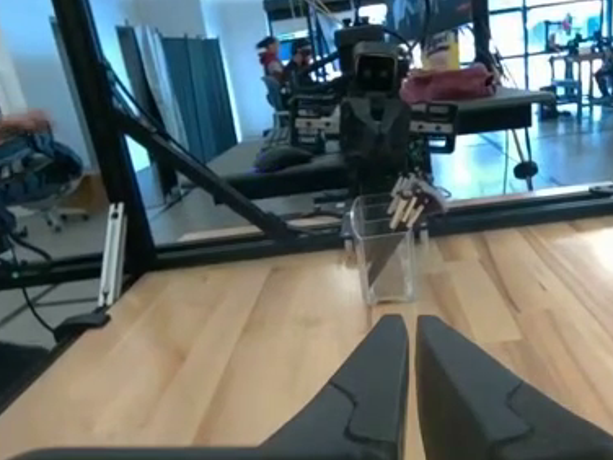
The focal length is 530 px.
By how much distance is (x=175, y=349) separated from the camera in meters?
0.547

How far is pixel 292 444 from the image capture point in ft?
0.190

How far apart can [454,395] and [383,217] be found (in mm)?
552

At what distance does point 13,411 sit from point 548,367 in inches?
18.17

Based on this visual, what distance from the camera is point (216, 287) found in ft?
2.270

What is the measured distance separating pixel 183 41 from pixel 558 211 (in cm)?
460.6

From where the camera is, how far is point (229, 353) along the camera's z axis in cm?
51.9

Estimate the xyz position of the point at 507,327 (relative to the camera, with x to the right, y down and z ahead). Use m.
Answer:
(0.187, 0.090, 0.470)

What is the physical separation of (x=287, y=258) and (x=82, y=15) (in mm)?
404

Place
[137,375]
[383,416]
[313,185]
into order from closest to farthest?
1. [383,416]
2. [137,375]
3. [313,185]

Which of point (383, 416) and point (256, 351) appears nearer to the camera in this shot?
point (383, 416)

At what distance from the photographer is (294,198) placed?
110.1 cm

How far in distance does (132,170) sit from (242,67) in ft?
14.337

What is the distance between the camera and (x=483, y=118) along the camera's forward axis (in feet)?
3.407

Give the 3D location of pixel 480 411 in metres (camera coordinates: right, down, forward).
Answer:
(0.022, 0.023, 0.064)

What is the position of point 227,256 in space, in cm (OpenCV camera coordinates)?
(-11.2, 4.0, 78.3)

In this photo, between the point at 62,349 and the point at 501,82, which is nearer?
the point at 62,349

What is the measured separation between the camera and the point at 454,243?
697 mm

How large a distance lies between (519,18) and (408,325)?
454.1 cm

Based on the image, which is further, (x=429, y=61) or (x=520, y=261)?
(x=429, y=61)

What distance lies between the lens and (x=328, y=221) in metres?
0.881

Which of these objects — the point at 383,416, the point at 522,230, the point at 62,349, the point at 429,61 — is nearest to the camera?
the point at 383,416

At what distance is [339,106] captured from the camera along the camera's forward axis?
0.565m
